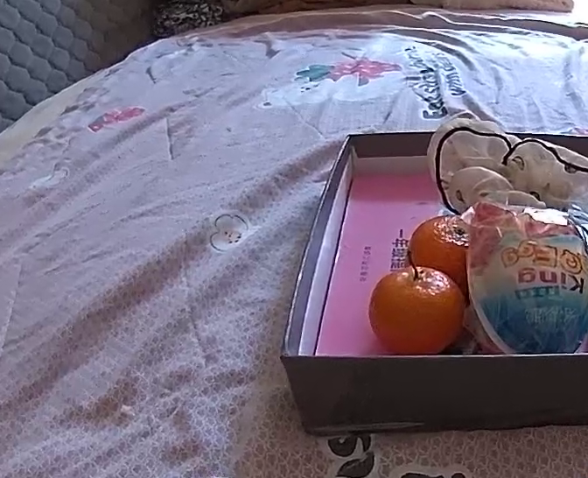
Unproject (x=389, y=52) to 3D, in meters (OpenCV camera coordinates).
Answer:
(0.110, -0.240, 0.653)

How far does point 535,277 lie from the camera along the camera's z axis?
17.8 cm

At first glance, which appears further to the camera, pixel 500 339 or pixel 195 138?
pixel 195 138

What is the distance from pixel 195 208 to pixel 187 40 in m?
0.673

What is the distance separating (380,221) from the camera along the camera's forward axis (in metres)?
0.316

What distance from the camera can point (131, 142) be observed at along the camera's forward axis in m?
0.497

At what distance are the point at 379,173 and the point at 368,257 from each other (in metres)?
0.102

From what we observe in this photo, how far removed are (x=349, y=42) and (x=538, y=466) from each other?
0.664 meters

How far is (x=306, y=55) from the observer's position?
67.9 cm

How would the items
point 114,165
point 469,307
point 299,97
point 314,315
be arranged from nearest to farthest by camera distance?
point 469,307, point 314,315, point 114,165, point 299,97

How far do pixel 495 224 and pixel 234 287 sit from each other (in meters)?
0.134

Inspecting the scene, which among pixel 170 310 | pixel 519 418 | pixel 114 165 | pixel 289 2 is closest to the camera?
pixel 519 418

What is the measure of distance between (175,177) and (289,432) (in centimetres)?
26.5

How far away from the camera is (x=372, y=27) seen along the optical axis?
2.640 feet

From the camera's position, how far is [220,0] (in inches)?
48.58

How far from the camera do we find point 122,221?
14.28 inches

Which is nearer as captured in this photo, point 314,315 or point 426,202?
point 314,315

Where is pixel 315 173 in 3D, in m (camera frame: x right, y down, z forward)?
(0.014, -0.045, 0.372)

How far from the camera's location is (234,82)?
0.612 metres

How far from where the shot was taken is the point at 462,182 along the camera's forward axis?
0.841 feet

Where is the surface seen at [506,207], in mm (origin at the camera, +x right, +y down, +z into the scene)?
(84, -14, 205)

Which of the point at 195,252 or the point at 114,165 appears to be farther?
the point at 114,165

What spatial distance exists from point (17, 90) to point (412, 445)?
2.825 feet
